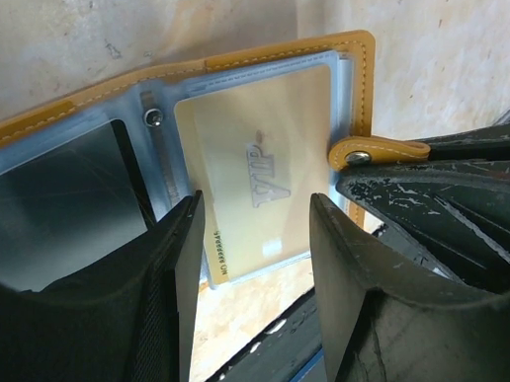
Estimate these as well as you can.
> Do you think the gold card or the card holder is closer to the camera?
The card holder.
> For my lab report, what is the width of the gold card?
~49 mm.
